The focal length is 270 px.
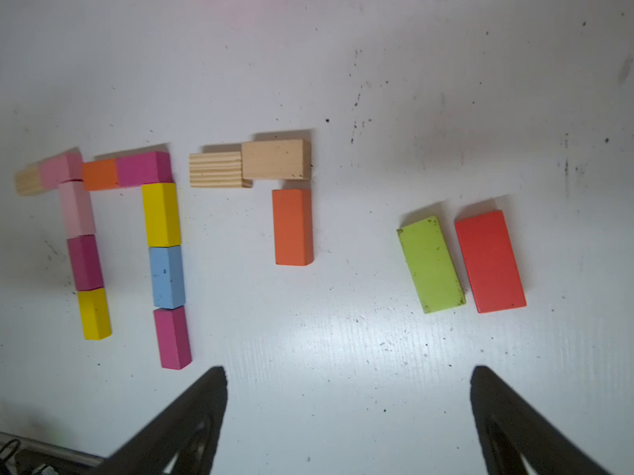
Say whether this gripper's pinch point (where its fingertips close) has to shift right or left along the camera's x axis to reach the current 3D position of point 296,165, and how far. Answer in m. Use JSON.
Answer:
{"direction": "left", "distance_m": 0.027}

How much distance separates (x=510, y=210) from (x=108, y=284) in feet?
1.415

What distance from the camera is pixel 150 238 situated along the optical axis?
0.971 feet

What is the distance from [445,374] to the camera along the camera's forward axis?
20.0cm

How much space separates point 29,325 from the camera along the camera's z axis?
43.1 cm

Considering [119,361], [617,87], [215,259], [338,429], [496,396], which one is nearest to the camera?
[496,396]

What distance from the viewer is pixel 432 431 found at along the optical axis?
209 mm

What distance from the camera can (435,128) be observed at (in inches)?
7.29

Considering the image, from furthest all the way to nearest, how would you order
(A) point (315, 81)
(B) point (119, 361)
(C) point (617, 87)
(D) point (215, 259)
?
(B) point (119, 361) > (D) point (215, 259) > (A) point (315, 81) > (C) point (617, 87)

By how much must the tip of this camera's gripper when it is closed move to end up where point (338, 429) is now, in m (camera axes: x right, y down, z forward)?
(0.010, 0.114, 0.148)

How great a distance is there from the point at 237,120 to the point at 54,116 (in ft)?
0.890

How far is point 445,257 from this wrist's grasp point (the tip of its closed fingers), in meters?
0.122

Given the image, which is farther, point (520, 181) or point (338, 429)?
point (338, 429)

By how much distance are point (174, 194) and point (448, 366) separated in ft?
0.976

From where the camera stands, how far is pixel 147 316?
0.332 metres

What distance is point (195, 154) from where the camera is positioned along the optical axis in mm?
260

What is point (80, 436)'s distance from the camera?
0.408 metres

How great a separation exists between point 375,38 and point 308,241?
15.6 cm

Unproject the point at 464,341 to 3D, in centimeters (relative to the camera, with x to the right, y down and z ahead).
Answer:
(11.3, 7.4, 19.3)

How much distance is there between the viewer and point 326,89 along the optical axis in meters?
0.216

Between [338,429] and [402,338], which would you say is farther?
[338,429]

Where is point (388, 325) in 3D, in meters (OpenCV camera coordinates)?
(0.061, 0.067, 0.215)

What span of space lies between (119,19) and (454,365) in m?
0.450

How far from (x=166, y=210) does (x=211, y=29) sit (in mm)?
166

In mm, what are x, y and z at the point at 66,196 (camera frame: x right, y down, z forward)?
(-291, -45, 347)

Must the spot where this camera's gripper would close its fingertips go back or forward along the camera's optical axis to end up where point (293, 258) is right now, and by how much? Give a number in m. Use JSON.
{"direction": "forward", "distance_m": 0.132}

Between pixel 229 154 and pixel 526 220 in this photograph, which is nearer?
pixel 526 220
